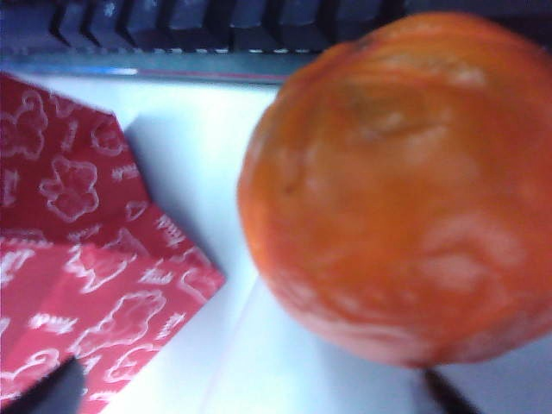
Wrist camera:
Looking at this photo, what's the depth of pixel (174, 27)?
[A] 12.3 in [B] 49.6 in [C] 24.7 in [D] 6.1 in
D
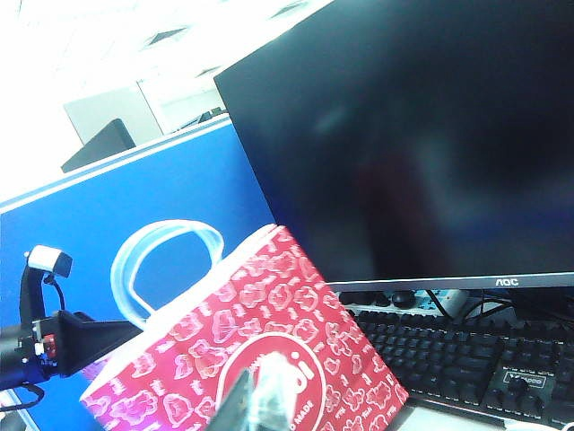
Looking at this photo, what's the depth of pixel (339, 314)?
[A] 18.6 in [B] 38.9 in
A
